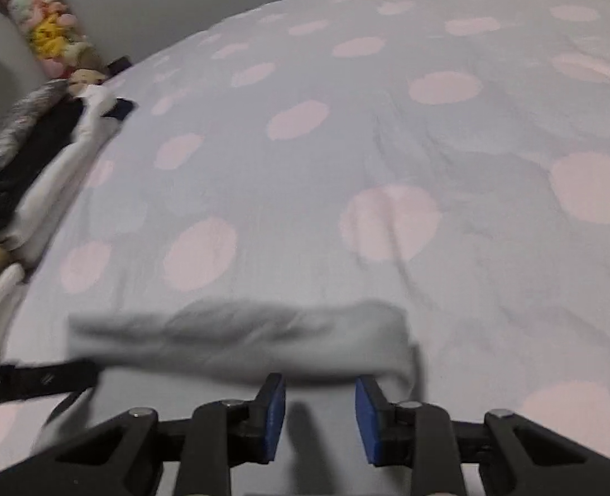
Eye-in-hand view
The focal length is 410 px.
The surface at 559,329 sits 18.1 cm from the camera.
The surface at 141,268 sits 33.8 cm from the camera.
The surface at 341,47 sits 51.5 cm from the camera.
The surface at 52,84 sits 51.4 cm from the camera.
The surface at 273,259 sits 28.8 cm from the camera.
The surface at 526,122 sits 29.2 cm from the camera.
